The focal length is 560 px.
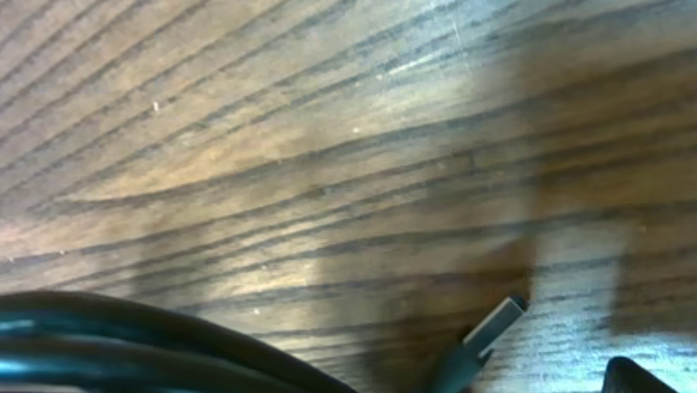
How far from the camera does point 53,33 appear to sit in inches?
5.95

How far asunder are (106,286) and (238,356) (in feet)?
0.328

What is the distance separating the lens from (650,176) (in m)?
0.093

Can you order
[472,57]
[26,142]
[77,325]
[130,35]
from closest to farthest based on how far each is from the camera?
[77,325]
[472,57]
[130,35]
[26,142]

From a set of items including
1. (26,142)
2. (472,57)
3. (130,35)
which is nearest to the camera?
(472,57)

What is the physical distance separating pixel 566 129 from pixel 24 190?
0.505ft

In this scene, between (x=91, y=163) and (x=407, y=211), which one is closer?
(x=407, y=211)

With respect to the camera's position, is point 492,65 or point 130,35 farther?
point 130,35

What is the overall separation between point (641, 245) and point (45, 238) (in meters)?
0.163

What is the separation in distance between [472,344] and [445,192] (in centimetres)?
3.4

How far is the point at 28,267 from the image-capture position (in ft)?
0.603

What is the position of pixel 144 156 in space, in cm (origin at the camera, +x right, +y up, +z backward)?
(-5.1, 1.0, -14.8)

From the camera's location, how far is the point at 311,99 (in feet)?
0.397

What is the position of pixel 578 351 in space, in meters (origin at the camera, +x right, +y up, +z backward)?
(0.047, -0.032, -0.108)

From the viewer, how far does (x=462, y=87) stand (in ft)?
0.344

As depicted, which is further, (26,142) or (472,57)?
(26,142)

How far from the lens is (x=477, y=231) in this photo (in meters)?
0.111

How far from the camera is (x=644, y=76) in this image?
89mm

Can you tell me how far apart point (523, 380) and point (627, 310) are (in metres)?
0.028

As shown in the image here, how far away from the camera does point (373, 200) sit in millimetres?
121

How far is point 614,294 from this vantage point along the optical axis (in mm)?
102

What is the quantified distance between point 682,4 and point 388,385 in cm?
10.1

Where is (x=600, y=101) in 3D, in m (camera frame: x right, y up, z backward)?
(0.045, 0.017, -0.094)
